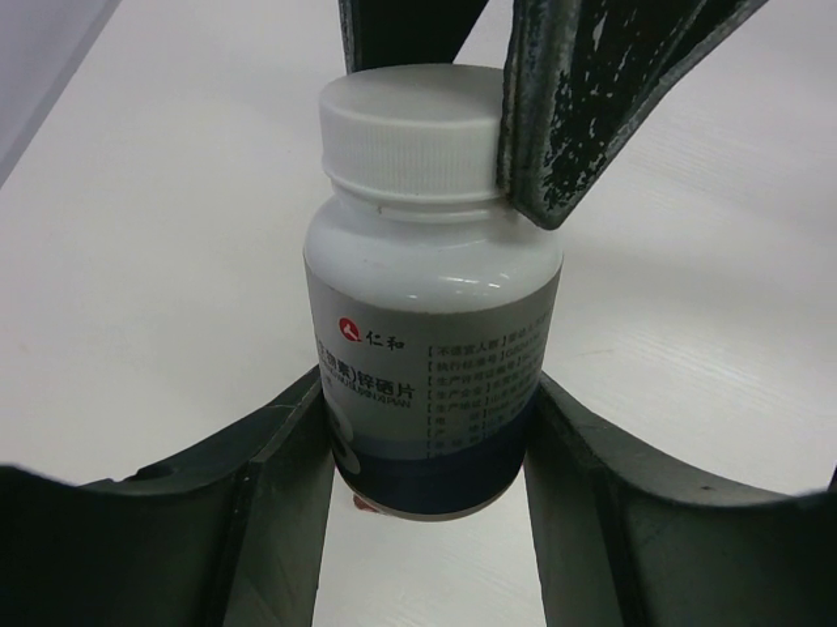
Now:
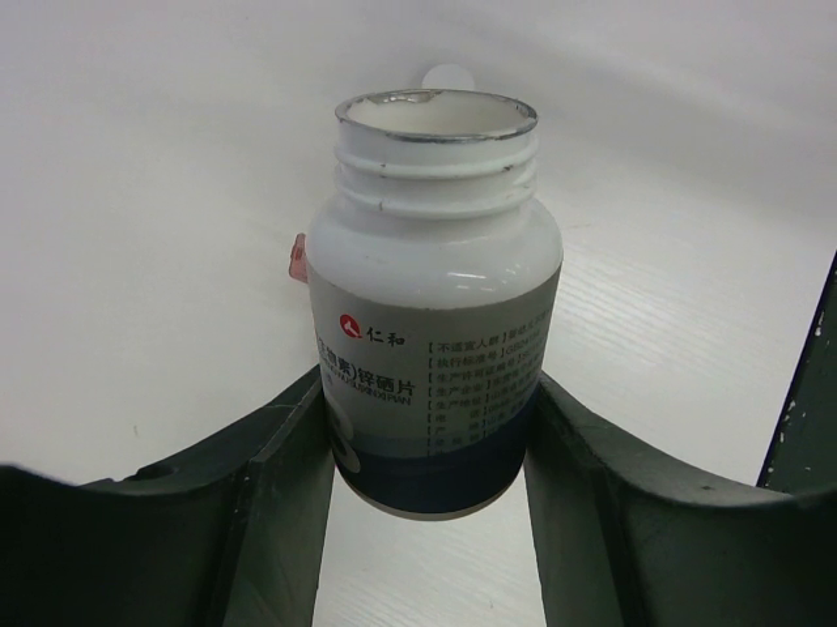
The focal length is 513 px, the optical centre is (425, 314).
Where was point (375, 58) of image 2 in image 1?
hidden
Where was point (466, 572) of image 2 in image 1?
out of view
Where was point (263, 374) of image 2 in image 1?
hidden
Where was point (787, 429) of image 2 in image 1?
hidden
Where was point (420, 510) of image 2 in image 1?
on the gripper
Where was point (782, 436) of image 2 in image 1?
hidden
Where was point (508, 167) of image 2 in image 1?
moved
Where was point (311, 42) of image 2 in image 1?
hidden
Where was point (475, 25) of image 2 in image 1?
hidden
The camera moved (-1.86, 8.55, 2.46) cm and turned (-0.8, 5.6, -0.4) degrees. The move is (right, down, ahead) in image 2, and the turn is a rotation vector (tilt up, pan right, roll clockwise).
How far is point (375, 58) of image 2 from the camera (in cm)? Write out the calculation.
Match in image 1: hidden, so can't triangulate
Depth ≈ 38.6 cm
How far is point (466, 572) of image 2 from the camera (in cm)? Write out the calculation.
Match in image 1: out of view, so can't triangulate
Depth ≈ 31.9 cm
